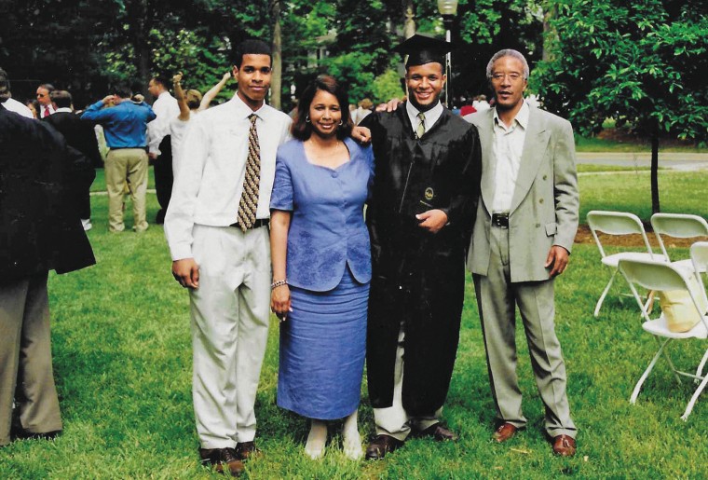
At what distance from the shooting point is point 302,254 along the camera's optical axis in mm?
4109

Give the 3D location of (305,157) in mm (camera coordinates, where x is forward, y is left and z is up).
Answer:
(4109, 269, 450)

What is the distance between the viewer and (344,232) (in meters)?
4.09

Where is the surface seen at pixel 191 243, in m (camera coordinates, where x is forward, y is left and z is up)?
(4.01, 0.87, -0.02)

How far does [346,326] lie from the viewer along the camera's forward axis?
13.7 ft

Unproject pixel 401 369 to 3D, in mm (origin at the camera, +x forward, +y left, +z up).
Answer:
(4449, -285, -770)

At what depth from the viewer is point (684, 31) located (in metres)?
9.77

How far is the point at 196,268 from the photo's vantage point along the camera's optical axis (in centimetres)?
399

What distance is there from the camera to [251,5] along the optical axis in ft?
96.2

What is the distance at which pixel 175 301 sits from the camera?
26.2 ft

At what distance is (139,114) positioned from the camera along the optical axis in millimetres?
11914

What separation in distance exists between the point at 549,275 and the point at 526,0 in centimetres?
2611

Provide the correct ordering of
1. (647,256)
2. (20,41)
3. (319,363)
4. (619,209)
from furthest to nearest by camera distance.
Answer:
(20,41) > (619,209) > (647,256) > (319,363)

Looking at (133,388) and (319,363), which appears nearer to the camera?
(319,363)

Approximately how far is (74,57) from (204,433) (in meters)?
25.4

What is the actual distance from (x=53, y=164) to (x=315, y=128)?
1.64m

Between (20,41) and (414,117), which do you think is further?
(20,41)

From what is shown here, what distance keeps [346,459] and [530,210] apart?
5.82 feet

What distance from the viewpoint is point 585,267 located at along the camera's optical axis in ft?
30.2

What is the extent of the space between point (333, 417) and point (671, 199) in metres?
12.6

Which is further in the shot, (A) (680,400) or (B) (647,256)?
(B) (647,256)

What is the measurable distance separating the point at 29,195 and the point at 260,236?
1.42m

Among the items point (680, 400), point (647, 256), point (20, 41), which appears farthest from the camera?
point (20, 41)
